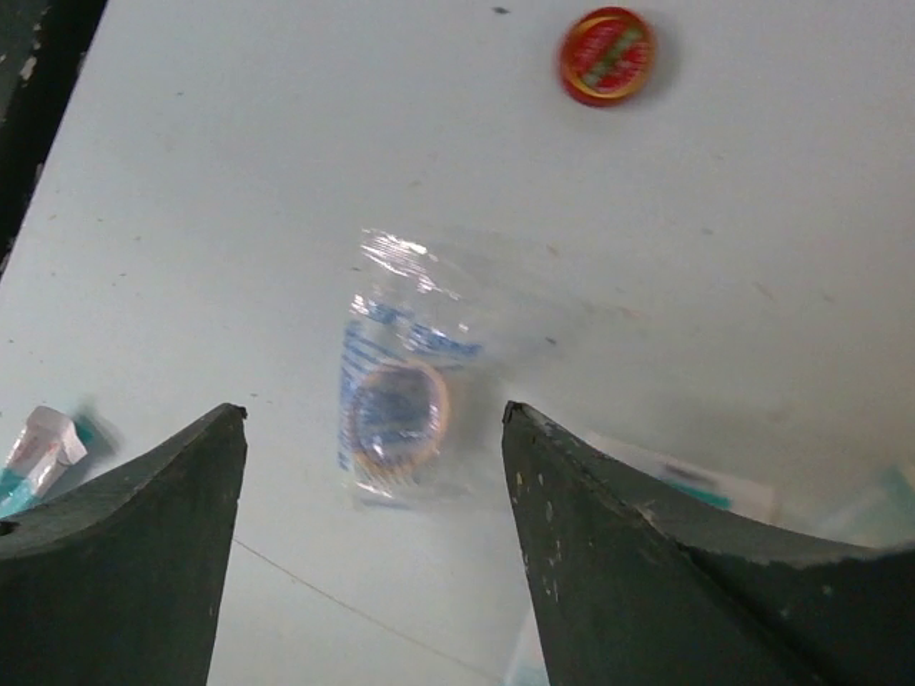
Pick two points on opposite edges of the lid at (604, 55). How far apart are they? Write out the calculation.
Actual span ≈ 2.5 cm
Opposite edges: (565, 39), (648, 75)
Apparent span = √((648 − 565)² + (75 − 39)²) = 90 px
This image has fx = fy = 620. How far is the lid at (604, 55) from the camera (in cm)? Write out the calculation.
Depth = focal length × actual span / apparent span = 620 × 2.5 / 90 = 17.2 cm
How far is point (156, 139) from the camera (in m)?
0.195
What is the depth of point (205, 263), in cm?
19.8
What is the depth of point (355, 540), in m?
0.205
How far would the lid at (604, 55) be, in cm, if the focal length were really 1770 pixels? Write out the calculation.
Depth = focal length × actual span / apparent span = 1770 × 2.5 / 90 = 49.2 cm
